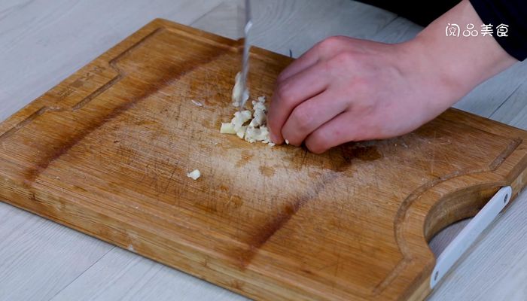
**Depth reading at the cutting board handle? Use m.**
1.015

